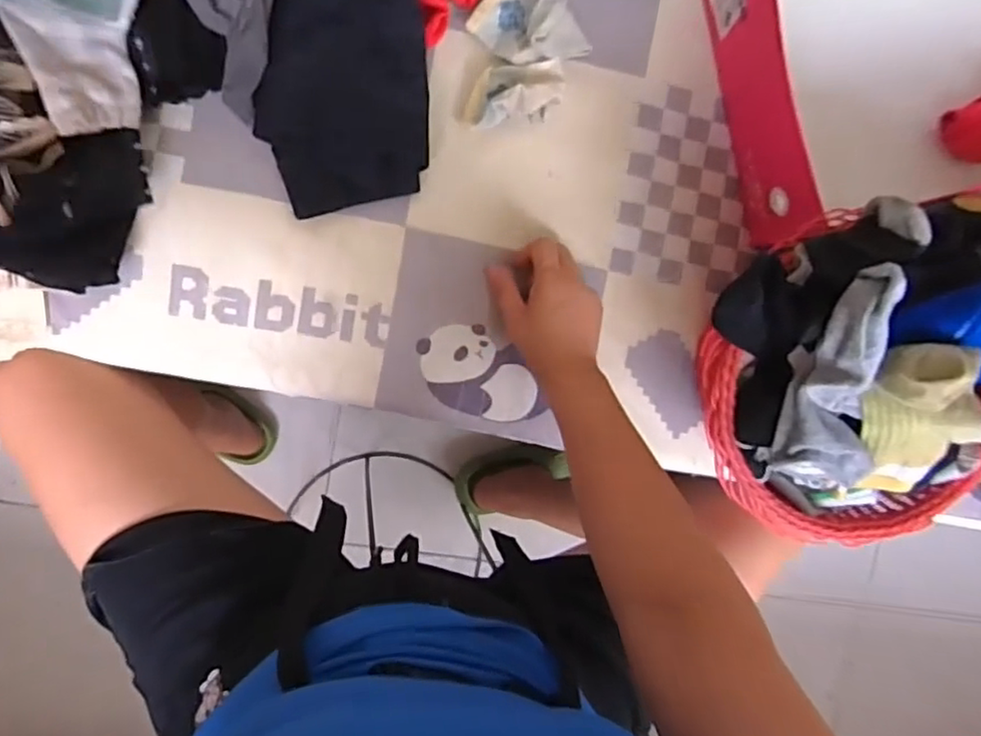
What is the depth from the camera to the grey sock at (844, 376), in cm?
47.6
